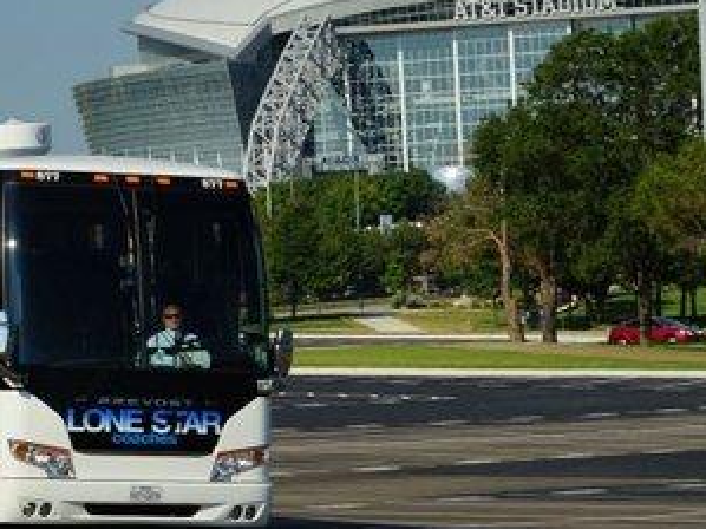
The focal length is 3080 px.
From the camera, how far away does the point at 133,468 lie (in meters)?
24.0

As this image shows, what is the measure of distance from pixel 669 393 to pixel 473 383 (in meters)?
9.38

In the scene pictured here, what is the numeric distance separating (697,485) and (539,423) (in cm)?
1739

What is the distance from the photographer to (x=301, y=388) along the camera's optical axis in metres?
73.7

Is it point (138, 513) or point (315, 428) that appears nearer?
point (138, 513)

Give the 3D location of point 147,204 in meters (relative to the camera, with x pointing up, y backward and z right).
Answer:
(0.48, -24.75, -1.66)

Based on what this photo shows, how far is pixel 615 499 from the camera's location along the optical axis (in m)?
32.5

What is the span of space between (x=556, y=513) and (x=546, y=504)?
169cm

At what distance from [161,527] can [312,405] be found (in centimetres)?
3840

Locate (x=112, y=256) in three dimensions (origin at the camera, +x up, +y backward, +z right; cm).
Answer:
(6, -2443, -191)

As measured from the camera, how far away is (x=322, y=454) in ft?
144

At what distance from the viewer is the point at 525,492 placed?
3413 centimetres

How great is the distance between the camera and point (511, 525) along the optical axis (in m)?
28.4

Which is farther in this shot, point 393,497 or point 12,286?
point 393,497

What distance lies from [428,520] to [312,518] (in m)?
1.41

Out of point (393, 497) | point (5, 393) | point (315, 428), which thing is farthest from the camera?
point (315, 428)

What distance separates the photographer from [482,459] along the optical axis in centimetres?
4169

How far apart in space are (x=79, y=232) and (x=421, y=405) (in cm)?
3743

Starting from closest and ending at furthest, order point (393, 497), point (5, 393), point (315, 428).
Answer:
point (5, 393), point (393, 497), point (315, 428)

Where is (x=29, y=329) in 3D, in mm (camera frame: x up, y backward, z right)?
(-510, -24077, -2536)

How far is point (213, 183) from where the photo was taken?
2523 centimetres

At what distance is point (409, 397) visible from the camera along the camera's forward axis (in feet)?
215

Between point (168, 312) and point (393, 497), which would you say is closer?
point (168, 312)
